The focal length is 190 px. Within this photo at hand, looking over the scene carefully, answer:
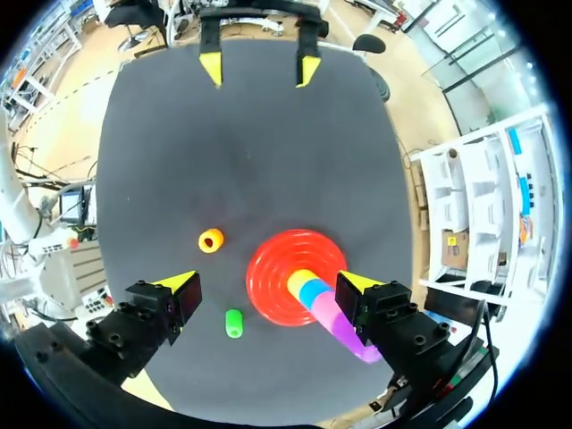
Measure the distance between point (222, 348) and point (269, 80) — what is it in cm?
52.1

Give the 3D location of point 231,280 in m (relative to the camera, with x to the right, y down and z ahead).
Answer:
(-0.069, 0.114, 0.282)

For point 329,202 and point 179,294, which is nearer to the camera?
point 179,294

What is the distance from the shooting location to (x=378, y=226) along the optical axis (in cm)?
33.2

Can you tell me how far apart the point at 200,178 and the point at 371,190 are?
311 mm

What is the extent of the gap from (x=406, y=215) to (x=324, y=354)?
34.6 centimetres

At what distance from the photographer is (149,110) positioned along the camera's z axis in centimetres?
27.3

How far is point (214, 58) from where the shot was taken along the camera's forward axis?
0.13 m

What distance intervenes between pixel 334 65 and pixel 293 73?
12.1 centimetres

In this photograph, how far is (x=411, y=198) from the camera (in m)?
1.20

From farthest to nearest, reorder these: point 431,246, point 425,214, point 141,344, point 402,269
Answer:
1. point 425,214
2. point 431,246
3. point 402,269
4. point 141,344

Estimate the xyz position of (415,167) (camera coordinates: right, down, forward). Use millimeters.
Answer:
(1134, -336, 1203)

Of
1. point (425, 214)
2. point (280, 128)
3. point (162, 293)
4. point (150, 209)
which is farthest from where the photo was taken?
point (425, 214)

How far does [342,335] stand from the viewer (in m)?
0.13

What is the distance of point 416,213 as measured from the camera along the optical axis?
47.24 inches

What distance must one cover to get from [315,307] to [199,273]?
190 millimetres

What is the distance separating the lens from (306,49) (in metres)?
0.15

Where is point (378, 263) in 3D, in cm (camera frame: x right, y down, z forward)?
(20.6, 10.9, 32.7)

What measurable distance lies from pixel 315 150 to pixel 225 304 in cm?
30.6

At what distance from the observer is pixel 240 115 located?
0.30 m

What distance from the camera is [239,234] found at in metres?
0.29

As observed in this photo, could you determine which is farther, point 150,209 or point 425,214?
point 425,214

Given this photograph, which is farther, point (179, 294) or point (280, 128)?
point (280, 128)
